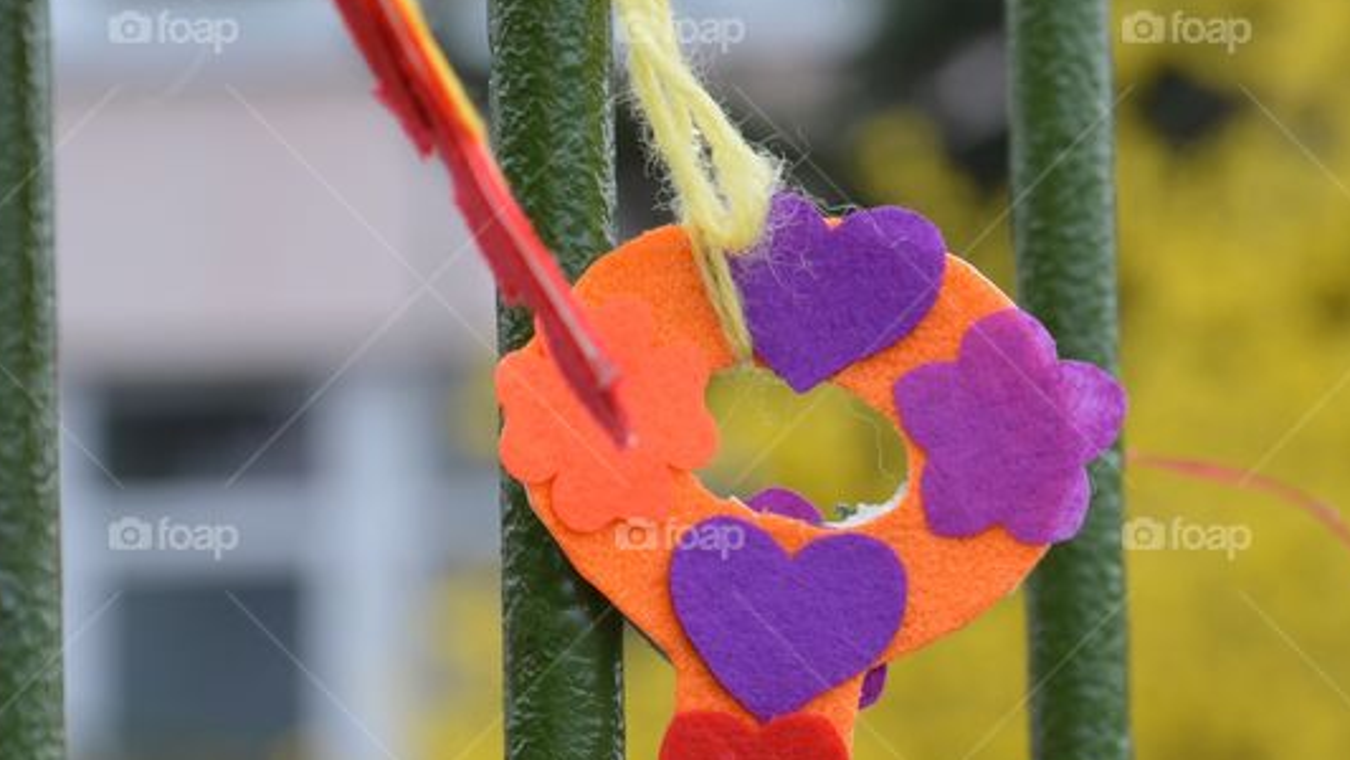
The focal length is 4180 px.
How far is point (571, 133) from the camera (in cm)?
54.4
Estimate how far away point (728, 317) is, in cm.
54.0
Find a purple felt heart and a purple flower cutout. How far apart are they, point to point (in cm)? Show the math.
Purple felt heart: at (783, 609), depth ≈ 54.2 cm
Purple flower cutout: at (1009, 431), depth ≈ 55.0 cm
Offset in the image plane ≈ 3.7 cm
Depth offset = 55.0 - 54.2 = 0.8 cm
Total distance = sqrt(offset in the image plane^2 + depth offset^2) = sqrt(3.7^2 + 0.8^2) = 3.8 cm
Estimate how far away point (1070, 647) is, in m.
0.606
